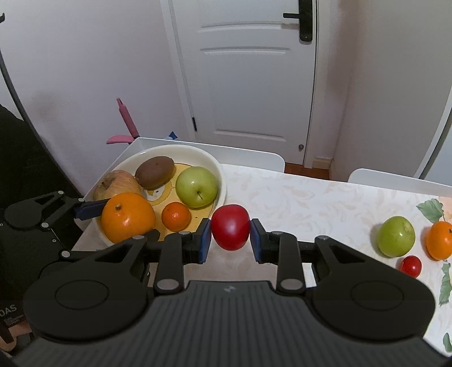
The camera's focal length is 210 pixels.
> If I poke the left side of the green apple at <395, 236>, as seen in the image, does it move closer to the small tangerine at <176, 215>?
Options: yes | no
no
> Which direction, as seen by the camera, would carry the green apple at <395, 236> away from the red apple at <230, 226> rather than toward it: left or right?
Options: left | right
right
